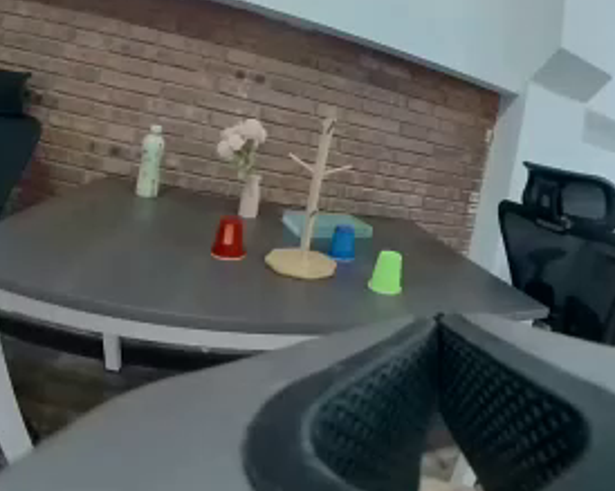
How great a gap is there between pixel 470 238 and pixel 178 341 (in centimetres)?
135.8

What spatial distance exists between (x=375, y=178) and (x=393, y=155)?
0.12m

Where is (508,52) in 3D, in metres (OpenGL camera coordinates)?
(0.815, 0.797, -1.083)

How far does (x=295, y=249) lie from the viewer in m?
0.87

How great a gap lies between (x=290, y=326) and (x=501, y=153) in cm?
123.5

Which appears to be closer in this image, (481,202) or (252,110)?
(252,110)

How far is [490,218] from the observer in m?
1.37

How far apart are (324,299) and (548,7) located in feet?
4.80

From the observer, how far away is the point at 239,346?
574 millimetres

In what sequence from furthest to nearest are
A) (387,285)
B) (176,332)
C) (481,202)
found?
(481,202) > (387,285) > (176,332)

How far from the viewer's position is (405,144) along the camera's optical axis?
1.32 m

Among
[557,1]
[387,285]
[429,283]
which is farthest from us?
[557,1]

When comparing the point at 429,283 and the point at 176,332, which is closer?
the point at 176,332

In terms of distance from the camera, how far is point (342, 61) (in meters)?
1.18

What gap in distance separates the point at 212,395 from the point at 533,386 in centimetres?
6.8

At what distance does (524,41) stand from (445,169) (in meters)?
0.70

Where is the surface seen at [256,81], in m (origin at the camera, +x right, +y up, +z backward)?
(-0.211, 0.576, -1.176)

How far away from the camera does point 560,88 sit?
1094mm

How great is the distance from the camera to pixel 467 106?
1.29 metres

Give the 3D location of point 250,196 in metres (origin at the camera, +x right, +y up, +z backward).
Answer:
(-0.179, 0.147, -1.088)

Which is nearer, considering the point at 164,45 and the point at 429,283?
the point at 429,283

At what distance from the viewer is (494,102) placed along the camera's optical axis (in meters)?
1.29

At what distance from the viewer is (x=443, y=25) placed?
3.372ft
